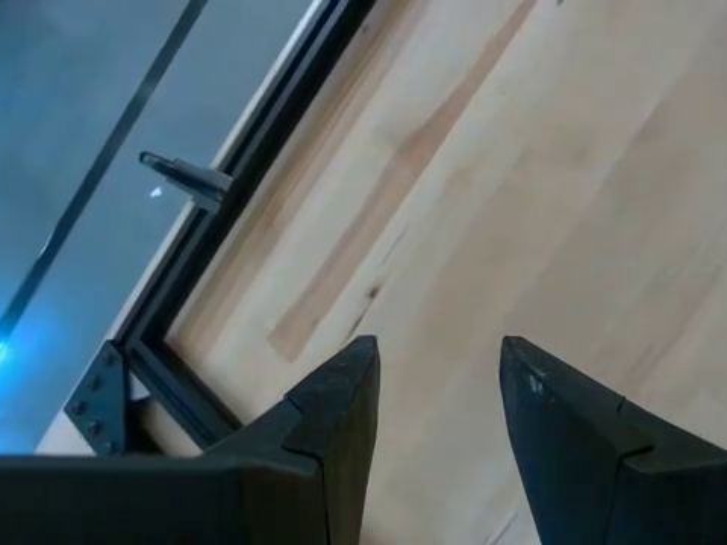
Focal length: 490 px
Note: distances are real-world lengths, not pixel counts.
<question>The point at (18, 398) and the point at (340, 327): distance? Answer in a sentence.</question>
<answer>I'd say 188.6 cm.</answer>
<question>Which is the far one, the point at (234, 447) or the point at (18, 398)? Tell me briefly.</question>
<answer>The point at (18, 398), I'd say.</answer>
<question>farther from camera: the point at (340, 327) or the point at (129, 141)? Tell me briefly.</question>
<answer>the point at (129, 141)</answer>
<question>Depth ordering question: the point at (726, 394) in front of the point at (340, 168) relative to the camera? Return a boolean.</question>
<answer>true</answer>
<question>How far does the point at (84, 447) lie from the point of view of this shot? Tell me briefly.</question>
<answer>35.4 cm or so.</answer>
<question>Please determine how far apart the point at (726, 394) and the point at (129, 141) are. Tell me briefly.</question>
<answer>Best guess: 180.8 cm.</answer>
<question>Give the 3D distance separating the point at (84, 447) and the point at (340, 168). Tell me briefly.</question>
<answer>About 26.3 cm.</answer>
